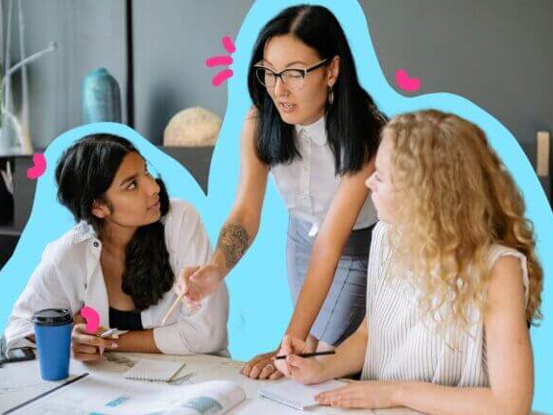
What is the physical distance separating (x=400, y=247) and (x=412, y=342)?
0.21 m

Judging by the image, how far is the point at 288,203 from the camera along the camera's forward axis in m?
1.92

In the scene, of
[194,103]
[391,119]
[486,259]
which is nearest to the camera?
[486,259]

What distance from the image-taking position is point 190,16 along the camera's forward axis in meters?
2.03

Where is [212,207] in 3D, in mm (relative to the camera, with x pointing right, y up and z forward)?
(-183, -1, 2031)

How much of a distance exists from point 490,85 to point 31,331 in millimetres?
1332

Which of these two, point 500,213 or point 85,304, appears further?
point 85,304

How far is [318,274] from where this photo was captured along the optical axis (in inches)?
72.7

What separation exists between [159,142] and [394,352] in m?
0.95

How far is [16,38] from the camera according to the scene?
7.28 feet

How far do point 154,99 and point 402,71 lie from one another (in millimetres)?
752

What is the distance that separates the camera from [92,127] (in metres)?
2.13

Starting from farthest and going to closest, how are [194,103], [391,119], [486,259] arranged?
[194,103], [391,119], [486,259]

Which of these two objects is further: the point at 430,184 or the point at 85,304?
the point at 85,304

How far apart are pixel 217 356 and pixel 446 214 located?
0.70 metres

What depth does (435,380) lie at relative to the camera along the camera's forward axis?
147 centimetres

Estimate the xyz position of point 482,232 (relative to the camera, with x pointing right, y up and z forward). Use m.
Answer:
(0.41, -0.05, 1.39)

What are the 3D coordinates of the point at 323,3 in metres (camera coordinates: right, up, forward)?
(0.12, 0.52, 1.81)

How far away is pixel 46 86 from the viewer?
2217mm

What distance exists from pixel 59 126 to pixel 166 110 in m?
0.36

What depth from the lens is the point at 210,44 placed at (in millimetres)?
2002

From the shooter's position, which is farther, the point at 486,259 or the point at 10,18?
the point at 10,18

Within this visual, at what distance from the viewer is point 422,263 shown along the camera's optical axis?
147 centimetres
